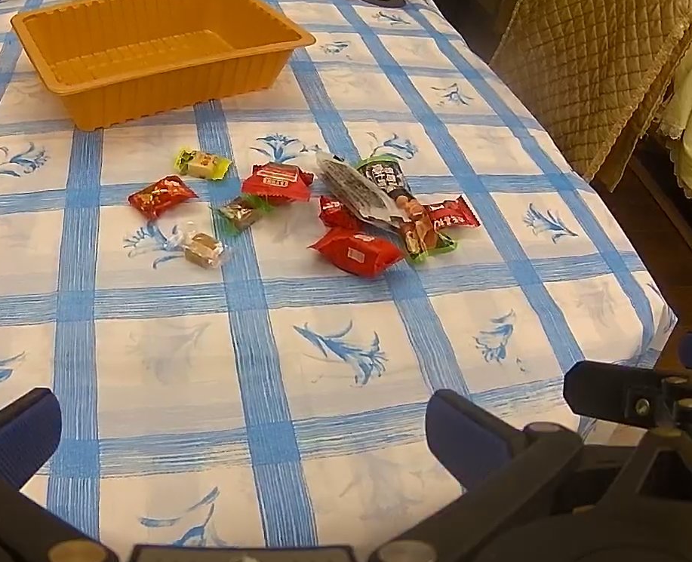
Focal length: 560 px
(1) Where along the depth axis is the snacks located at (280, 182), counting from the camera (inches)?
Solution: 16.7 inches
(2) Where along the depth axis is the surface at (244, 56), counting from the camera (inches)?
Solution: 19.4 inches
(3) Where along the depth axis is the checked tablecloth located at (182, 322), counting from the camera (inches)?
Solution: 14.2 inches
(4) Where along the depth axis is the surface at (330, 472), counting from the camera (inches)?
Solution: 12.4 inches
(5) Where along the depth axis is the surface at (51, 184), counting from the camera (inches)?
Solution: 16.5 inches
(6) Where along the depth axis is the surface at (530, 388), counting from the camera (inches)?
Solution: 15.3 inches
